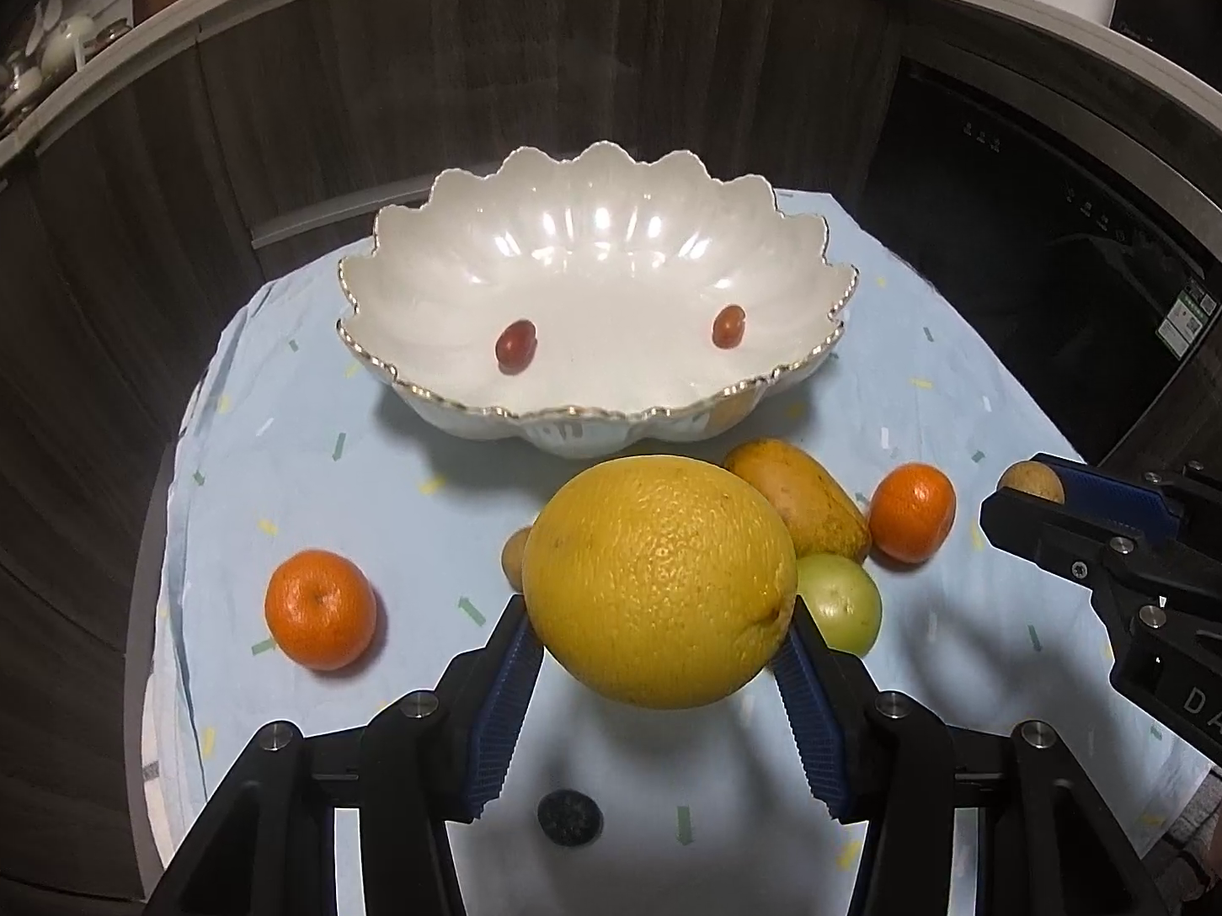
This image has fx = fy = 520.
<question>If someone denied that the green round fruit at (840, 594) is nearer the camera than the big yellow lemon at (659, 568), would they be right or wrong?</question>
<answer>right</answer>
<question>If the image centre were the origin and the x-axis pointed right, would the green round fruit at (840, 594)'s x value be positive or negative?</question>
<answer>positive</answer>
